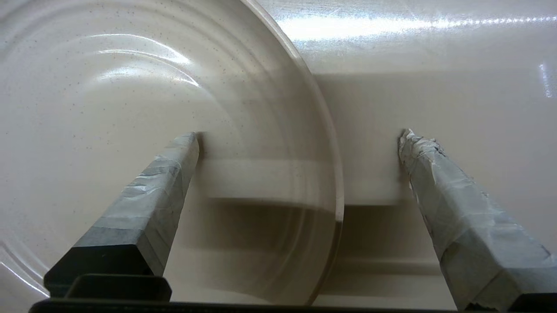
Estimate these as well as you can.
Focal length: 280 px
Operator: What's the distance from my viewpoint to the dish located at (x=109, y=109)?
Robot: 0.151 m
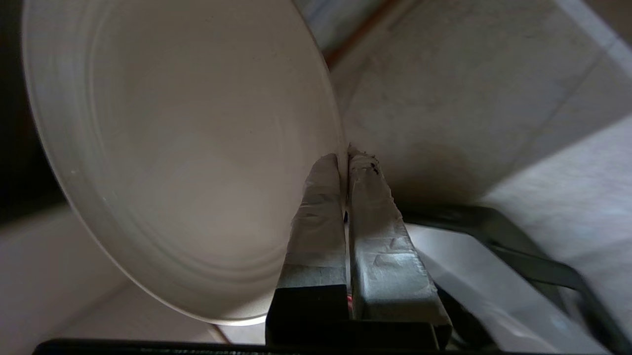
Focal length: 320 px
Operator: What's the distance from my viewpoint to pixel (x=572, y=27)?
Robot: 0.519 m
